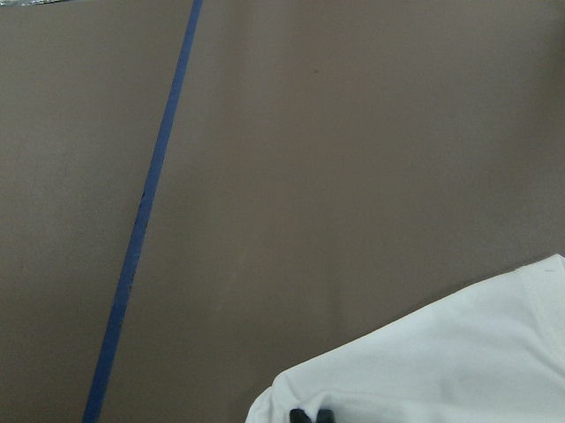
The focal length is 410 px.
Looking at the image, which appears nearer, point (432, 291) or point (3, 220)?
point (432, 291)

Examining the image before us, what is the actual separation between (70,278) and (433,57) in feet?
1.074

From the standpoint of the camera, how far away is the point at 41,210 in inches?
12.27

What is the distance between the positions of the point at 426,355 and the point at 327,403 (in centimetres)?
6.2

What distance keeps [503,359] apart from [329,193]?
0.145 meters

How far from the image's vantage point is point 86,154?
1.091ft

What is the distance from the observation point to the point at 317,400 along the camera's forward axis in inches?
8.79

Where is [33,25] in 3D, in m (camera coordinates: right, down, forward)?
(-0.257, -0.196, 0.422)

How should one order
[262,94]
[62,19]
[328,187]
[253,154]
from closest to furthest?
[328,187] → [253,154] → [262,94] → [62,19]

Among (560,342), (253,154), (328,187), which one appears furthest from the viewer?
(253,154)

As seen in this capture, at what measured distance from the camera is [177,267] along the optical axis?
0.907 feet

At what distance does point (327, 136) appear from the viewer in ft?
1.031

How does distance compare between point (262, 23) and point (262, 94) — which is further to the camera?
point (262, 23)

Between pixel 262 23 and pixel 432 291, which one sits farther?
pixel 262 23

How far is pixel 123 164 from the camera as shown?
32.4cm

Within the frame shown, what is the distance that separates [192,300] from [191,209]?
6.8 cm

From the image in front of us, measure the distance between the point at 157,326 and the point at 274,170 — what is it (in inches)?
5.30

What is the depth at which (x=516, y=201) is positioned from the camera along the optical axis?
271mm

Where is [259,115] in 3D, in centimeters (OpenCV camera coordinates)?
(-1.9, -8.0, 33.1)

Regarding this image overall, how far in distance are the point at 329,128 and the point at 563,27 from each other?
218 millimetres

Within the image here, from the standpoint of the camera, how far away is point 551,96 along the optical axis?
0.308 meters

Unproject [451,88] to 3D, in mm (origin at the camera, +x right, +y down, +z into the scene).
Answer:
(132, -99, 323)

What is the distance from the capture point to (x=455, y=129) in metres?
0.304
